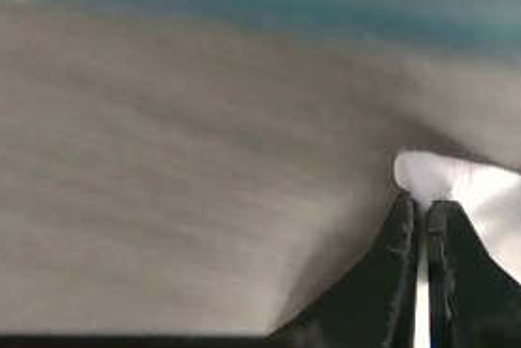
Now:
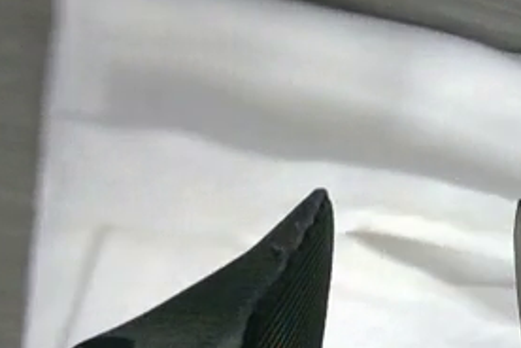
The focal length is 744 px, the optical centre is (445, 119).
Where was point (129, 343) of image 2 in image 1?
on the gripper
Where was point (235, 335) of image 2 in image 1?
on the gripper
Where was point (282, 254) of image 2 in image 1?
on the gripper
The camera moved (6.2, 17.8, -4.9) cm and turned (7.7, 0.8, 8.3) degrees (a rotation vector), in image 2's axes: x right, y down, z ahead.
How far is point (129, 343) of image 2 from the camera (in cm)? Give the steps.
Match in image 1: it moves with the camera, so can't triangulate
Estimated depth ≈ 7.6 cm
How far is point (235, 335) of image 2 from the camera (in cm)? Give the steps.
Match in image 1: it moves with the camera, so can't triangulate
Estimated depth ≈ 7.9 cm
